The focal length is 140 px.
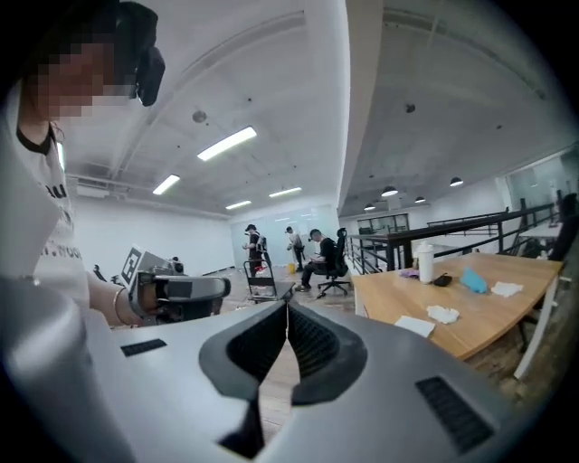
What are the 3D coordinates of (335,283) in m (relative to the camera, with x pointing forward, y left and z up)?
(2.412, -0.886, -0.918)

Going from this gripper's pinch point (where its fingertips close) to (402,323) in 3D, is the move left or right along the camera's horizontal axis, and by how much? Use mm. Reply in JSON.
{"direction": "right", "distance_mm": 372}

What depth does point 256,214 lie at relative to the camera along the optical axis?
606.0cm

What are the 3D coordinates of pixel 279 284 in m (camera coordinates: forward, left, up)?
(2.711, 0.182, -1.023)

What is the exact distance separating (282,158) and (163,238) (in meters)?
4.849

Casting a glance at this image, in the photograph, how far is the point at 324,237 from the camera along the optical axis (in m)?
2.493

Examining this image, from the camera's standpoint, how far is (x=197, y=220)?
5128 mm

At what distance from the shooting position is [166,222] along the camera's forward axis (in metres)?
3.943

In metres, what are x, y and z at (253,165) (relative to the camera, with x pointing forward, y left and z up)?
(4.059, 1.099, 2.213)

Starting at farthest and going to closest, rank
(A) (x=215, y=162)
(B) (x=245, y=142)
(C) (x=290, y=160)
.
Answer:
(C) (x=290, y=160) > (A) (x=215, y=162) > (B) (x=245, y=142)

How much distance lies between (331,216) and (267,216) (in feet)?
8.974

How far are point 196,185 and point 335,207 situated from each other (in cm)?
548.6

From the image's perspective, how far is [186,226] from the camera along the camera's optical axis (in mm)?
4663

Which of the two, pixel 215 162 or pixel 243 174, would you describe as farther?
pixel 243 174

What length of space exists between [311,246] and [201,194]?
505.4 cm

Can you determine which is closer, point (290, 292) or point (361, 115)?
point (361, 115)

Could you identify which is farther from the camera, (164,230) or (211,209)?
(211,209)

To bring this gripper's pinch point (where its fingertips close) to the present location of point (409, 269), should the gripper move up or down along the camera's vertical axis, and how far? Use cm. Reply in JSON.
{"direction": "down", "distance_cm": 18.7}

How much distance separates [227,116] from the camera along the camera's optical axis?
2069 millimetres

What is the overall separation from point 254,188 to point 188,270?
425.2cm

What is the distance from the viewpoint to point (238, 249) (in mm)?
6089

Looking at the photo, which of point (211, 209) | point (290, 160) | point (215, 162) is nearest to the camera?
point (215, 162)

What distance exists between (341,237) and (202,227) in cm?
546.7

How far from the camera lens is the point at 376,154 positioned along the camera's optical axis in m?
3.182

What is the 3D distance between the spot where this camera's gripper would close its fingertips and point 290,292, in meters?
2.837

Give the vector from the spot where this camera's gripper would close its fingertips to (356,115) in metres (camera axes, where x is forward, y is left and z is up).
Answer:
(0.882, -0.673, 1.209)

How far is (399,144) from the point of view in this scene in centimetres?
264.8
